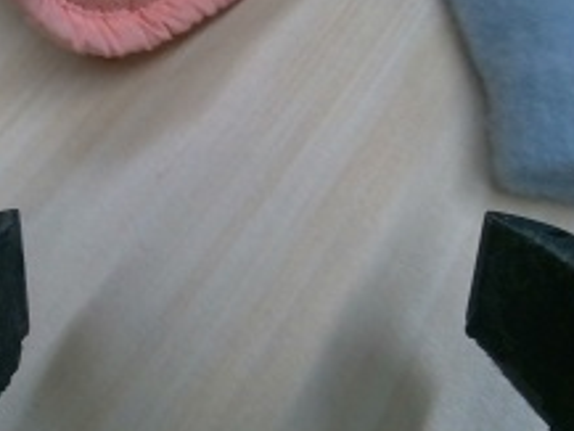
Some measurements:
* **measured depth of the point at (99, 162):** 0.13 m.
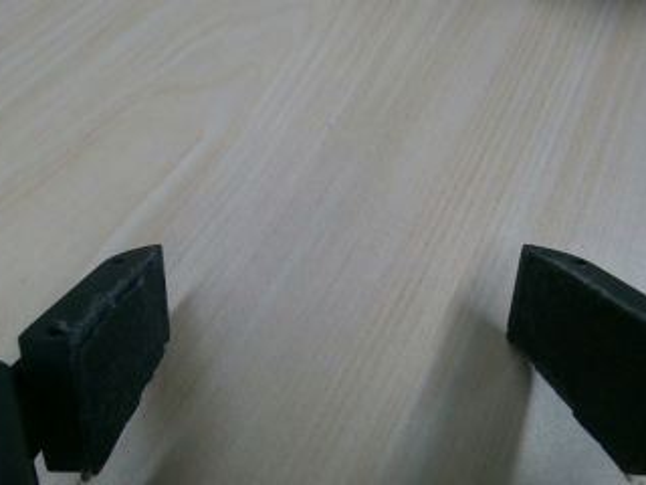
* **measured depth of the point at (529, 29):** 0.16 m.
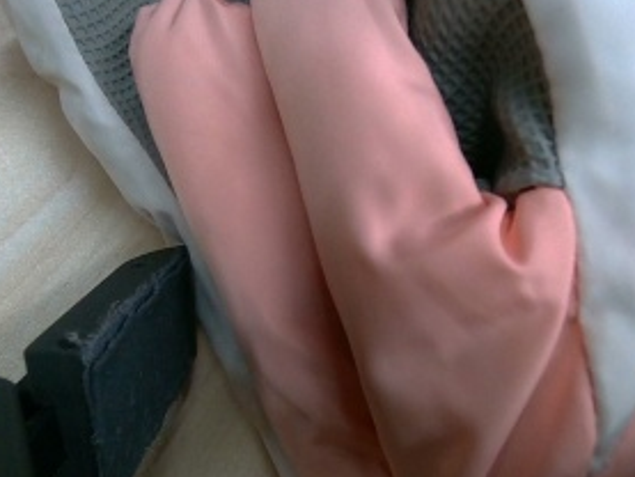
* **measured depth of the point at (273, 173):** 0.07 m.
